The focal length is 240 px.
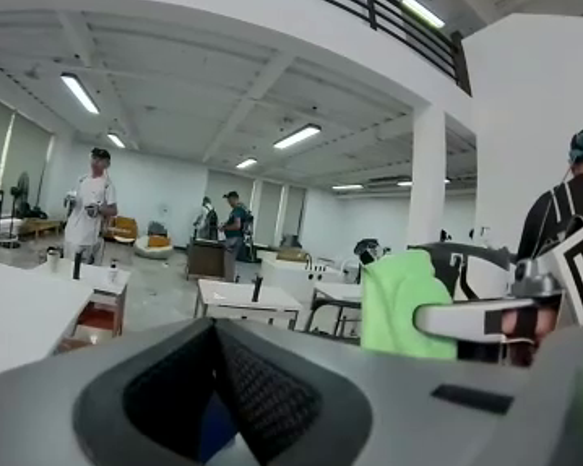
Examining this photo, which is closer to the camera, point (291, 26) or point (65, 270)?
point (65, 270)

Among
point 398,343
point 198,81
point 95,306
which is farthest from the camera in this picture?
point 198,81

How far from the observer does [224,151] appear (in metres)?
4.686

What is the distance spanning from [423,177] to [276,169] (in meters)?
3.342

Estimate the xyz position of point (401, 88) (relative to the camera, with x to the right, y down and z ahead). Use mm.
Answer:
(1076, -1240, 2045)

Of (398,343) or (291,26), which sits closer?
(398,343)

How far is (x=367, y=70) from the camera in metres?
1.841

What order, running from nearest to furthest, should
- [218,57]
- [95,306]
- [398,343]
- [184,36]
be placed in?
[398,343] < [95,306] < [184,36] < [218,57]

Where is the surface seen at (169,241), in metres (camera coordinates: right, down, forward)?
(-2.563, 0.229, 4.809)

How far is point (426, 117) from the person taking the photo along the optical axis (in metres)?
2.303

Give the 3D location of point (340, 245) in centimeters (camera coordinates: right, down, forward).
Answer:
(115.5, 31.1, 608.4)

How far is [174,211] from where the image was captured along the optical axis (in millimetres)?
4748

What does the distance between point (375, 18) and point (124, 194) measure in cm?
515.5

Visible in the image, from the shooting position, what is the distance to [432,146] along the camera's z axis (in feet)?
7.453

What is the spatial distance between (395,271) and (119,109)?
442.3 centimetres

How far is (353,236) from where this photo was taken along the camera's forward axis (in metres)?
6.067

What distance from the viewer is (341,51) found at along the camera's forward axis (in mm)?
1668

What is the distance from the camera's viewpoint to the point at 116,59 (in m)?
1.817

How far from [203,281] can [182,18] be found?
6.486 feet

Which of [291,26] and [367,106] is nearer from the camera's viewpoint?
[291,26]

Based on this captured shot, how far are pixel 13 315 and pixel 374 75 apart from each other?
2.568 metres

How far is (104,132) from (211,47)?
3.541 m

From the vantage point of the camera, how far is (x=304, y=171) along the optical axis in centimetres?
560.2
